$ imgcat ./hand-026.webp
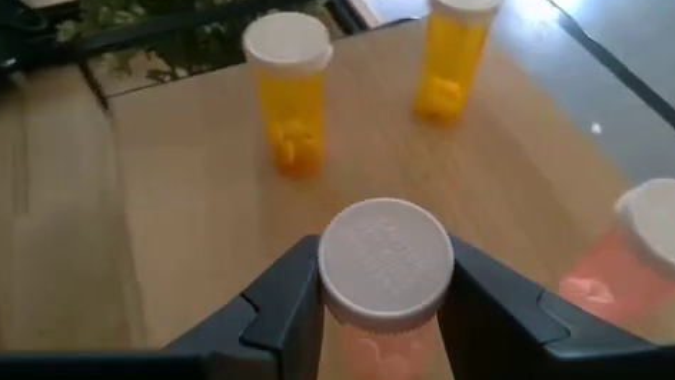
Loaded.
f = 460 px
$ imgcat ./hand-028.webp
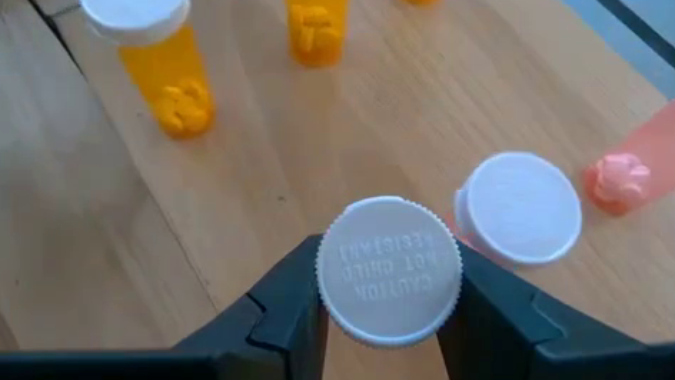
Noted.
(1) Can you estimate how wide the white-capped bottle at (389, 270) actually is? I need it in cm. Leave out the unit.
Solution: 2.6
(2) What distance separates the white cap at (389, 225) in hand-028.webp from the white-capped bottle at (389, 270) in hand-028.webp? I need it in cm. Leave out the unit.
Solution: 0.8
